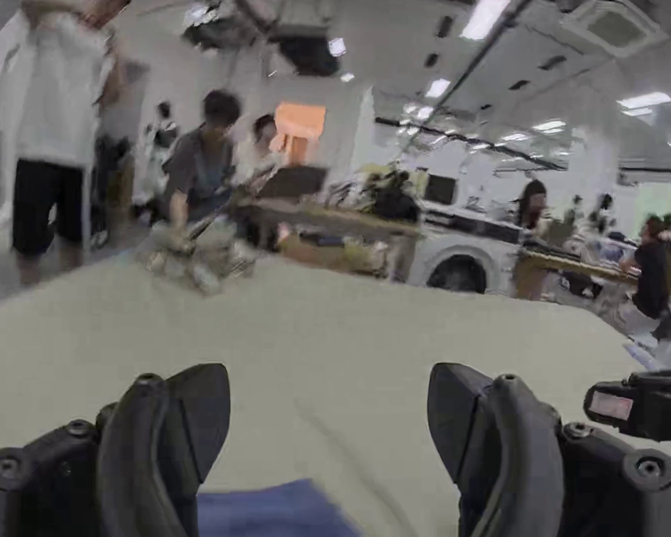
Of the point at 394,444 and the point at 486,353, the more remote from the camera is the point at 486,353.
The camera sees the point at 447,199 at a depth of 277.4 inches.
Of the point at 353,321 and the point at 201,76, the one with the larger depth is the point at 201,76.
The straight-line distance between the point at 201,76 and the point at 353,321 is 235.5 inches.
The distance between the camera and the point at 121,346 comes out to 16.2 inches.
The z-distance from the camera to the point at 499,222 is 52.0 inches.
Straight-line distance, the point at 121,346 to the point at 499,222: 62.6 inches.
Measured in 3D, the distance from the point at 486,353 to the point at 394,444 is 16.2 inches.
